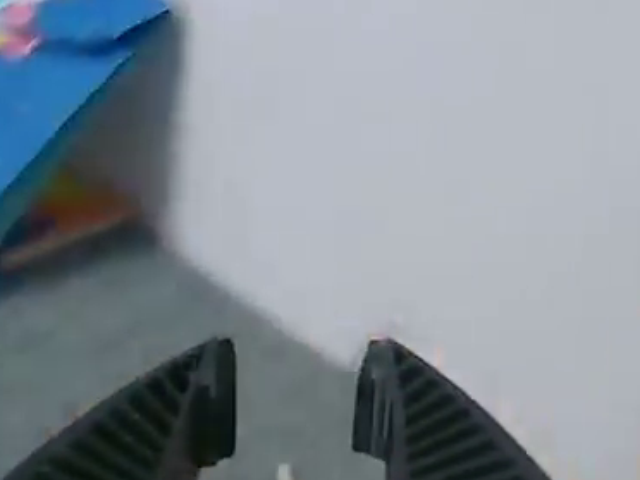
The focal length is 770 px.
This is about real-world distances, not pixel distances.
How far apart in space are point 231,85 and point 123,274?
0.538ft

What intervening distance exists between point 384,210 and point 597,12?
16.6cm

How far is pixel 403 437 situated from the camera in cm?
10.3

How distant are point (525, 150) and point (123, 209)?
13.49 inches

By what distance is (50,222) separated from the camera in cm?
57.9

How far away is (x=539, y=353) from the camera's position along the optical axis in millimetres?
430

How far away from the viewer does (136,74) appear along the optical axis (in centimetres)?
56.1

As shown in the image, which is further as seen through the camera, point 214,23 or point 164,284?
point 164,284

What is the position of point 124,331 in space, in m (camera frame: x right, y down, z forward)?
(-0.130, 0.061, 0.516)

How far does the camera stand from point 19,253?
0.54 m

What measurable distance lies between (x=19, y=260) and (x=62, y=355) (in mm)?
95

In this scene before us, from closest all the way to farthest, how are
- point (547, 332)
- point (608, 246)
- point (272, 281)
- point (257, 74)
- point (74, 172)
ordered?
point (608, 246), point (547, 332), point (257, 74), point (272, 281), point (74, 172)

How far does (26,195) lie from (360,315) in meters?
0.23

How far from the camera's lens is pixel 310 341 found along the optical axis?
1.766 feet

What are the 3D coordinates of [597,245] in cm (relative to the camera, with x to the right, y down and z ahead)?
(13.7, 0.2, 38.8)

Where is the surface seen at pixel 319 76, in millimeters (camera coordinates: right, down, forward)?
(0, -97, 458)

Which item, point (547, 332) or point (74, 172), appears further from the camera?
point (74, 172)

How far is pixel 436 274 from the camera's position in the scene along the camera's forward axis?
1.493 feet

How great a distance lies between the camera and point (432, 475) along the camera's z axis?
0.10 metres

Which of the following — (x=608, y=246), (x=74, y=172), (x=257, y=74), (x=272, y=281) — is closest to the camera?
(x=608, y=246)

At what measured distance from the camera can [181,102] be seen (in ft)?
1.78

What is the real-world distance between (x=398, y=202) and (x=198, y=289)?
0.18 meters

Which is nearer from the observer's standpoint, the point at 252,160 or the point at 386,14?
the point at 386,14
